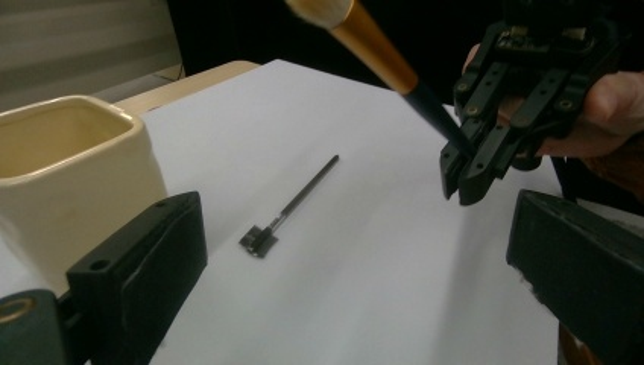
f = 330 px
> Point to a brush, then give the depth in cm.
(380, 58), 8 centimeters
> Distance of pixel (353, 163) relative to pixel (316, 151)? Tell me briefly.
Straight-line distance, pixel (316, 151) to pixel (353, 163): 5 centimeters.
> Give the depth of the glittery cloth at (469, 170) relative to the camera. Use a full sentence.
The camera can't see the glittery cloth from here.
> Could you figure out which of pixel (500, 67) and pixel (593, 304) is farther away? Use a full sentence.
Checking pixel (500, 67) against pixel (593, 304), the farther from the camera turns out to be pixel (500, 67).
